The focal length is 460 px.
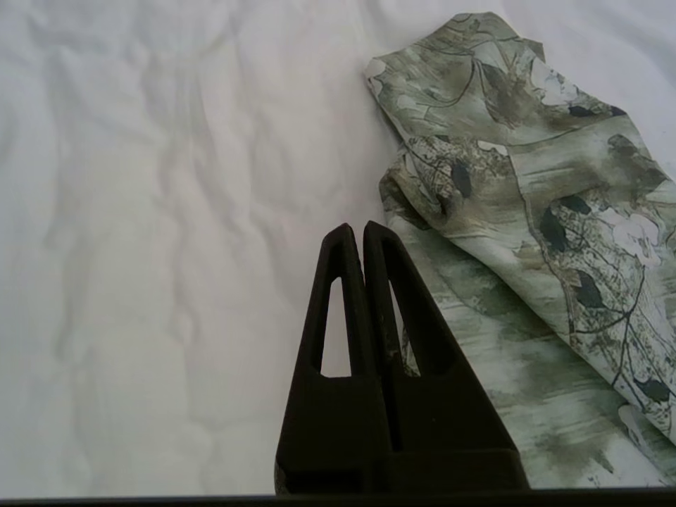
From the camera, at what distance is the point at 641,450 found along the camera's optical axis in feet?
0.836

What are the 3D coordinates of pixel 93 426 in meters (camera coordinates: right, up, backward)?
(-0.137, -0.097, -0.246)

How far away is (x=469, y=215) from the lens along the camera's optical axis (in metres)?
0.263

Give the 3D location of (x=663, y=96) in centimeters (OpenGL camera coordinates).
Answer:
(26.7, 13.0, -38.6)

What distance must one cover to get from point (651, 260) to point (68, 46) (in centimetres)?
40.6

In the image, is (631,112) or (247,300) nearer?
(247,300)

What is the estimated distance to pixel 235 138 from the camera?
31.1 centimetres

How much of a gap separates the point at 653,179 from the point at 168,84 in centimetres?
33.2

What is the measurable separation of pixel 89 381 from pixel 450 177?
0.791 ft

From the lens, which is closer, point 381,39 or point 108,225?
point 108,225

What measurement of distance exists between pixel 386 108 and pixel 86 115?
203mm

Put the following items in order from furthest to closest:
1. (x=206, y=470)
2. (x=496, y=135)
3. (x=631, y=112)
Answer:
1. (x=631, y=112)
2. (x=496, y=135)
3. (x=206, y=470)

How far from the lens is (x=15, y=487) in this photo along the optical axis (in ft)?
0.756

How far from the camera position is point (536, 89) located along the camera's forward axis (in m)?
0.331

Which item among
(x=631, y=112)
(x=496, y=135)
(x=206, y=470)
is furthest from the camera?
(x=631, y=112)

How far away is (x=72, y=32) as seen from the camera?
0.311 meters

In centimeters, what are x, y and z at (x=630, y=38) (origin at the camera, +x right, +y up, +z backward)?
(24.6, 18.1, -39.5)

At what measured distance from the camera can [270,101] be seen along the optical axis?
1.065 feet

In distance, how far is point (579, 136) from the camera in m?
0.294

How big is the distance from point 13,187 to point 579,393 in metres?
0.360

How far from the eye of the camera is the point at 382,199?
319mm

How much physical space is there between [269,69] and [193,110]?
64 millimetres

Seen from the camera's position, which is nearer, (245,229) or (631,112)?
(245,229)
